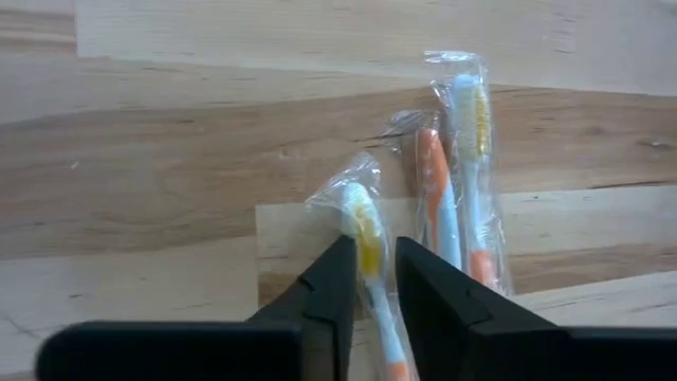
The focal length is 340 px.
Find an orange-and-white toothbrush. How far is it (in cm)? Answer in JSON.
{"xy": [442, 243], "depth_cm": 12.8}
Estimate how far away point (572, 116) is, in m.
0.15
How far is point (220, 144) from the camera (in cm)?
10.8
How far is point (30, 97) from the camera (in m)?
0.09
